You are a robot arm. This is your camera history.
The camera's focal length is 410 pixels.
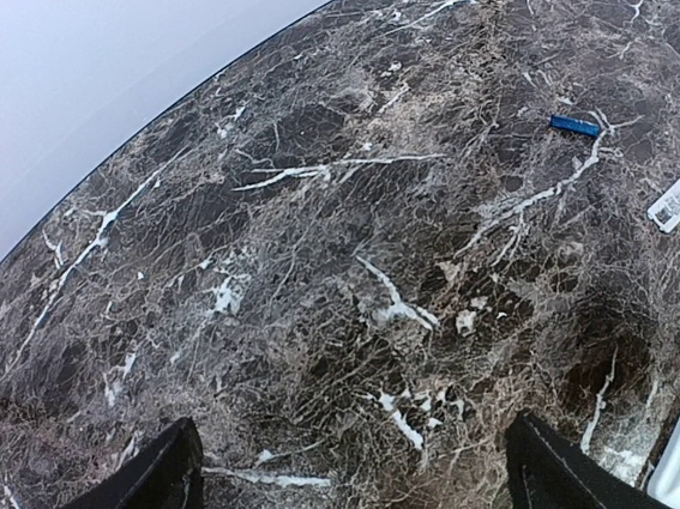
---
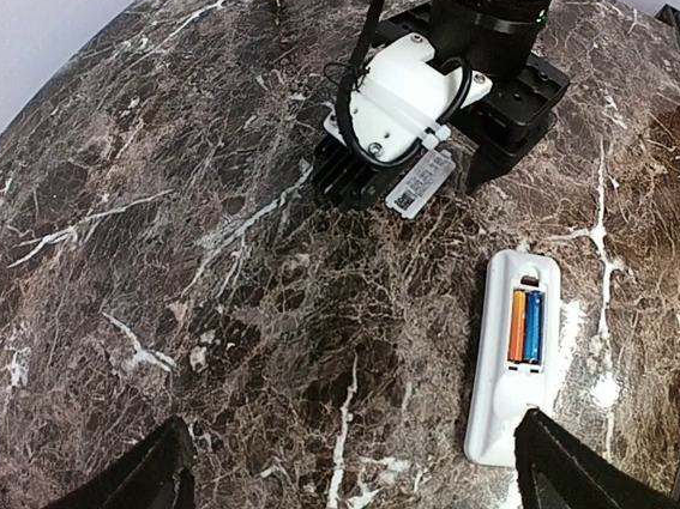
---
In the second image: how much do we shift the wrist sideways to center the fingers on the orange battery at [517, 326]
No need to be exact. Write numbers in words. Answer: Right by four inches
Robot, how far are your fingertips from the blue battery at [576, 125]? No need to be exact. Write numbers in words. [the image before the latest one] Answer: Twelve inches
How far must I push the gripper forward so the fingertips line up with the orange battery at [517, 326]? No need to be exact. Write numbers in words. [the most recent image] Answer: Five inches
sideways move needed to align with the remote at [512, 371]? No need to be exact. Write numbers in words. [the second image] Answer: Right by four inches
